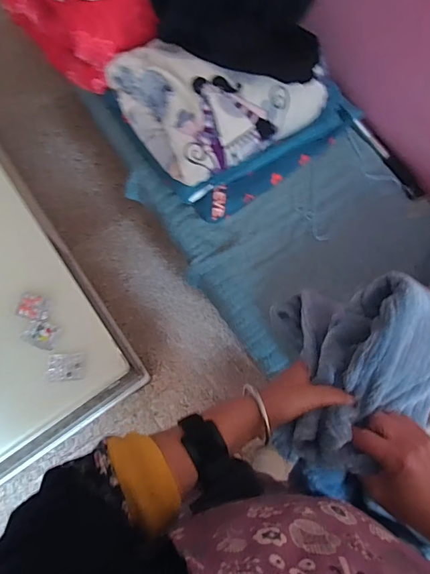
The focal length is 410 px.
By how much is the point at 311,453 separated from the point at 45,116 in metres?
1.647

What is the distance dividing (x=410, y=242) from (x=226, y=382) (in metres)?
0.669

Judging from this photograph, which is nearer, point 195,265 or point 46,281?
point 46,281

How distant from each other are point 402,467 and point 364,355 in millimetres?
110

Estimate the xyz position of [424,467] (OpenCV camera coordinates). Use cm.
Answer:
(20.5, 17.6, 39.6)

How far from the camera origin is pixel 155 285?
1380 mm

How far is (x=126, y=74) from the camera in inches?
37.51

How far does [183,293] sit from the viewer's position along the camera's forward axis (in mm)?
1368

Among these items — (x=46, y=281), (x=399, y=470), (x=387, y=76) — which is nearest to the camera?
(x=399, y=470)

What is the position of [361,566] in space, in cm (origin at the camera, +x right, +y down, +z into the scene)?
(9.6, 18.3, 26.5)

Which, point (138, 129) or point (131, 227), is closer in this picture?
point (138, 129)

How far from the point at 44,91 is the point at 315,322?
1632mm

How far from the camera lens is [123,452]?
364 mm

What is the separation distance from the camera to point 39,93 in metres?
1.642

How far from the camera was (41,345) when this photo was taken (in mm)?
866

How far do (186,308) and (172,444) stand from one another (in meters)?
0.970

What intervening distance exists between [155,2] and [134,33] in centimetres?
8.3

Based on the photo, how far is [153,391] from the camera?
1.275m

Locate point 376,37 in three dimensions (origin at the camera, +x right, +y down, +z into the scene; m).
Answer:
(0.391, -0.601, 0.979)

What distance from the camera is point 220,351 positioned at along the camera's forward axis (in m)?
1.301

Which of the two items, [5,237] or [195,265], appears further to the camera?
[195,265]

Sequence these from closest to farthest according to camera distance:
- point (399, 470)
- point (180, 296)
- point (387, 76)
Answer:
1. point (399, 470)
2. point (387, 76)
3. point (180, 296)

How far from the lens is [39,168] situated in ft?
4.531
